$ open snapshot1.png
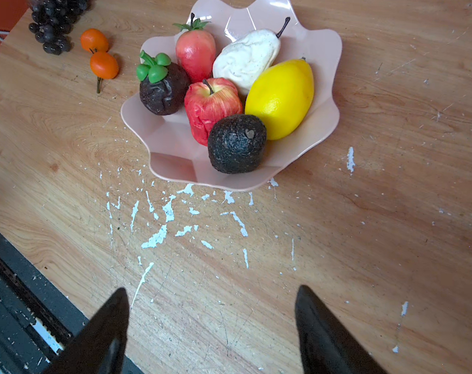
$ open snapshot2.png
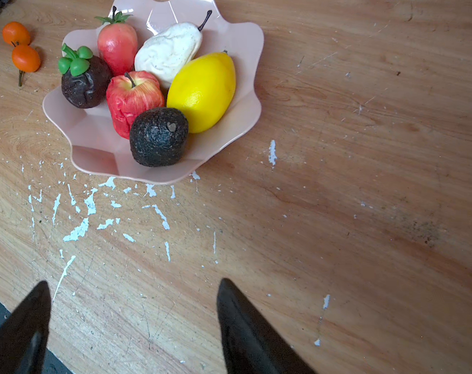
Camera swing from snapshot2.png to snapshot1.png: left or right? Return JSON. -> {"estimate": "left"}
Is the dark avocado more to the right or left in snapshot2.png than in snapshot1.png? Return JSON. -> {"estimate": "left"}
